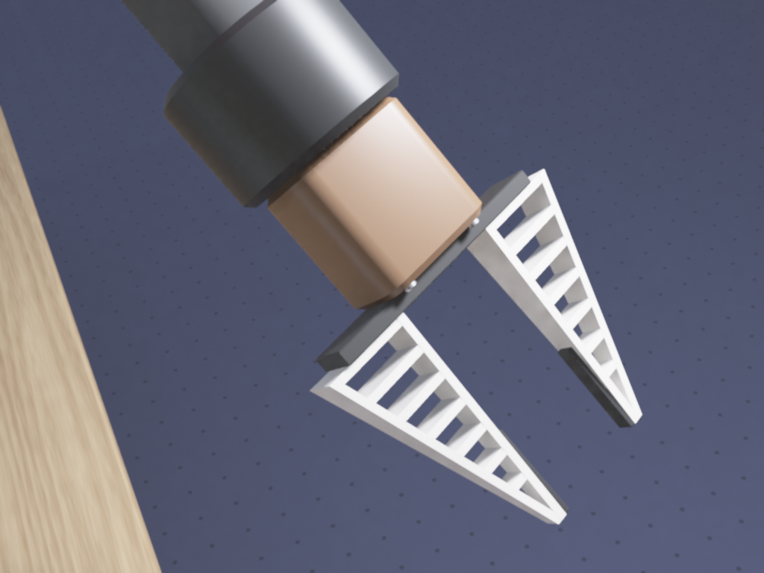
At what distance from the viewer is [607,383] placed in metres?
0.34

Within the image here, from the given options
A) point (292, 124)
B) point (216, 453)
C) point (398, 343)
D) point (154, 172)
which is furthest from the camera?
point (154, 172)

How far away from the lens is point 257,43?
274 millimetres

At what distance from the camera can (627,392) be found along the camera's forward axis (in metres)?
0.34

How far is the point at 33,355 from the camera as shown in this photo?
0.58 metres

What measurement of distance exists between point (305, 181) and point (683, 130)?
1812 millimetres

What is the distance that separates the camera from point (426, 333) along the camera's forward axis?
4.992ft

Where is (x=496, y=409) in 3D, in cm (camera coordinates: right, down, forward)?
(17.1, 18.5, 137.3)

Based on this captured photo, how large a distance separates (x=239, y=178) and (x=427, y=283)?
0.07 m

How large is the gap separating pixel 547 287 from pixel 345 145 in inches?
3.89

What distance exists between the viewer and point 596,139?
1950 millimetres

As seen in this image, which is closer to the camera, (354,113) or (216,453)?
(354,113)

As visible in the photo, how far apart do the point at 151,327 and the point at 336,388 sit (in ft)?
4.48

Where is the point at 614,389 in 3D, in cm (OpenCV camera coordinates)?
(8.6, 3.8, 33.9)

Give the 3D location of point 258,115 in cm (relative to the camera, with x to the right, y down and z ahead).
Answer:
(-3.7, -5.2, 27.8)

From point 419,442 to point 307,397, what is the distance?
114.3 centimetres

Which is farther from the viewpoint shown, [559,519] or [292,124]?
[559,519]

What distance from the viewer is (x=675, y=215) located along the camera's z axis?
1.71 m

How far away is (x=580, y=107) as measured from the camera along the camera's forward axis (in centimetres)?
206.6

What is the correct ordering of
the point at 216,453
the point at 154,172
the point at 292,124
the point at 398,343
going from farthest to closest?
1. the point at 154,172
2. the point at 216,453
3. the point at 398,343
4. the point at 292,124

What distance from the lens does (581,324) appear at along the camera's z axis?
349 mm

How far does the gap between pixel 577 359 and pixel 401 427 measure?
3.07 inches

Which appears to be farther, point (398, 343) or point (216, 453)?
point (216, 453)
